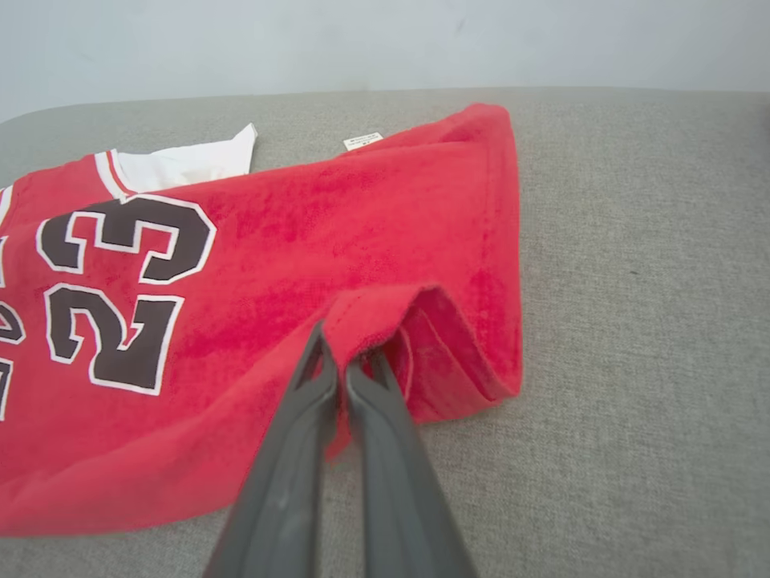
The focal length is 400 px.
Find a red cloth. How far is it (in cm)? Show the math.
Pixel: (69, 366)
Edges: (160, 192), (203, 513)
Size in pixels = √((203 − 160)² + (513 − 192)²) = 324 px
Physical size ≈ 13.5 cm
Depth = focal length × physical size ÷ size in pixels = 400 × 13.5 ÷ 324 = 16.7 cm
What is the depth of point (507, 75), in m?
0.422
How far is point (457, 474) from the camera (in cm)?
12.6
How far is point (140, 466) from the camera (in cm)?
12.8
